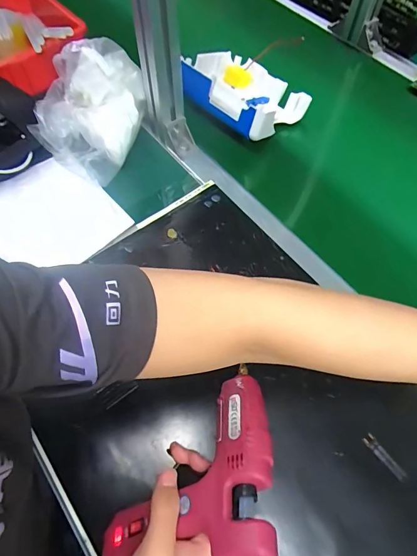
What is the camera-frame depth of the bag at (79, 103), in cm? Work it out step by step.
Edge pixels: (118, 45), (62, 166)
True size across the line of sight ≈ 19.9 cm
Size in pixels = sqrt((118 - 62)^2 + (166 - 45)^2) = 133 px
Focal length ≈ 360 px
Depth = focal length * true size / size in pixels = 360 * 19.9 / 133 = 53.9 cm
